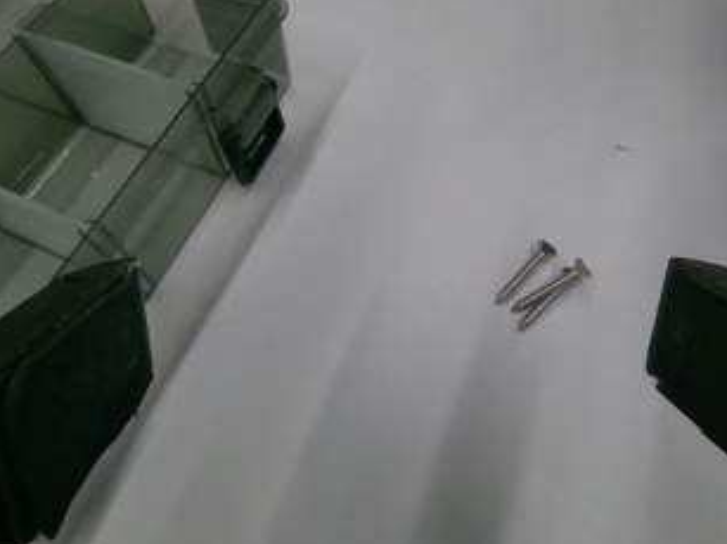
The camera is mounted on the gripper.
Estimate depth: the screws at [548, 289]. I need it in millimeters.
159 millimetres or so.
